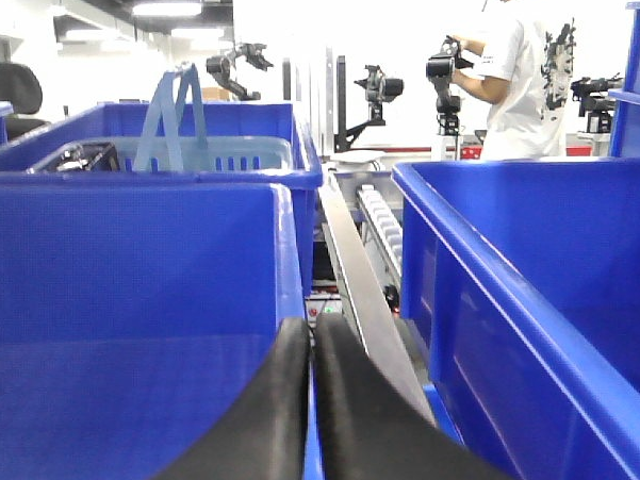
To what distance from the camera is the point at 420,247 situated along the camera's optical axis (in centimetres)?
47.8

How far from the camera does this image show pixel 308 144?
599 millimetres

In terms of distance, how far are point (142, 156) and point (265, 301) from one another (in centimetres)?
18.1

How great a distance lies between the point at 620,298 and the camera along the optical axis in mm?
581

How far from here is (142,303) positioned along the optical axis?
0.488 m

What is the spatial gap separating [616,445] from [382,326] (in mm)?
326

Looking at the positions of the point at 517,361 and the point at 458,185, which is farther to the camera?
the point at 458,185

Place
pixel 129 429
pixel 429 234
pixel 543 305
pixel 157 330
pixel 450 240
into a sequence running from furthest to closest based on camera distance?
1. pixel 157 330
2. pixel 429 234
3. pixel 129 429
4. pixel 450 240
5. pixel 543 305

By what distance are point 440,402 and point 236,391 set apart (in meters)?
0.168

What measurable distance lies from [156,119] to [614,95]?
0.858 m

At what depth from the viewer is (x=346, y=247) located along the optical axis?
684 mm

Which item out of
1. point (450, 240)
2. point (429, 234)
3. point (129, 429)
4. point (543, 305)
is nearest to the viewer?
point (543, 305)

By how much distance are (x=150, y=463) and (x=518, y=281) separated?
0.270 meters

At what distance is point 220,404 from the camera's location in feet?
1.379

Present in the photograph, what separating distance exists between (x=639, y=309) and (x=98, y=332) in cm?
55.9

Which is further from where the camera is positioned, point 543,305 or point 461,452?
point 543,305

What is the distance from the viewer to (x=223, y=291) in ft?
1.608

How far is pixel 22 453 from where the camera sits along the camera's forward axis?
1.223 feet

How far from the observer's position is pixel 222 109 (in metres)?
0.899

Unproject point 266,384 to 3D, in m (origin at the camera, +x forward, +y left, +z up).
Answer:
(0.088, 0.009, -0.024)

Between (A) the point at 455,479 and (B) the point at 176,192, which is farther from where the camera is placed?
(B) the point at 176,192

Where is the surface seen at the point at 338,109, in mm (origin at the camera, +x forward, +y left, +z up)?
(2216, -76, 559)

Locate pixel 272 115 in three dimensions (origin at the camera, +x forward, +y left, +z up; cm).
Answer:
(90.7, 8.4, 21.8)
